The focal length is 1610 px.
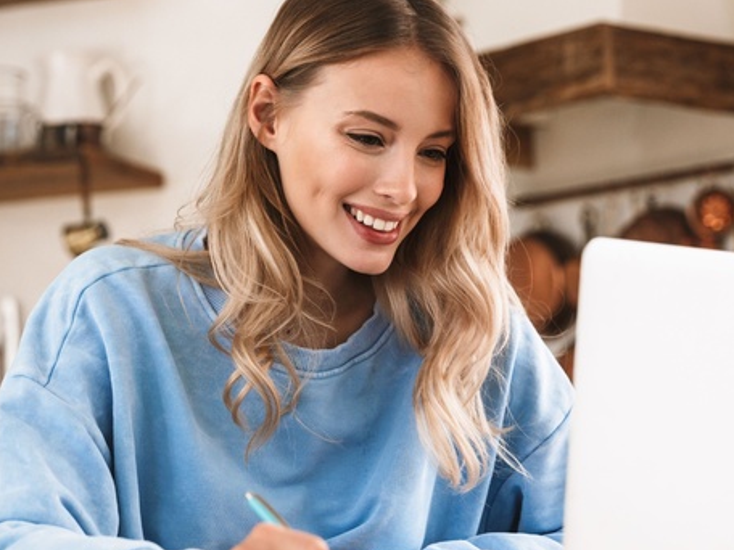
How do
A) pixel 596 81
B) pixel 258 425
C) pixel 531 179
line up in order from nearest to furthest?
pixel 258 425
pixel 596 81
pixel 531 179

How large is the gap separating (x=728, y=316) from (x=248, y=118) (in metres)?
0.67

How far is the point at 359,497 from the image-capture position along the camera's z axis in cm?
162

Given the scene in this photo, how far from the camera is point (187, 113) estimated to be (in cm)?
348

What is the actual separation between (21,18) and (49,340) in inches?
89.3

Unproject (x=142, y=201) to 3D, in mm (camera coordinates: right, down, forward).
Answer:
(-492, -161, 3533)

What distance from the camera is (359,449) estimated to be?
165 centimetres

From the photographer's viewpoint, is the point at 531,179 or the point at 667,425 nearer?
the point at 667,425

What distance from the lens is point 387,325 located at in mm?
1716

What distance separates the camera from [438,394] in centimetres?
164

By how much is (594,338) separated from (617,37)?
1917 millimetres

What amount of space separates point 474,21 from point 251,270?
5.93ft

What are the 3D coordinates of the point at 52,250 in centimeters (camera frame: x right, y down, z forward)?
(-70, -6, 361)

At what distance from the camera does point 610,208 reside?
3441 mm

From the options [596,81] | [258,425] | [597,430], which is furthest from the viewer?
[596,81]

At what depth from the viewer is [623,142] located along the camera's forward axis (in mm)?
3461

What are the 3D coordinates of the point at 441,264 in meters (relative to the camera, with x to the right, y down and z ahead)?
(0.08, -0.01, 1.74)

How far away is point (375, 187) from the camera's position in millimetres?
1604

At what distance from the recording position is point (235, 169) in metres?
1.72

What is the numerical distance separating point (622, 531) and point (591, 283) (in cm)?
18

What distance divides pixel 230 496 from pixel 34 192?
2.14m

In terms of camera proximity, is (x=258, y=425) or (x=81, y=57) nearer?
(x=258, y=425)

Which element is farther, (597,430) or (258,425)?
(258,425)
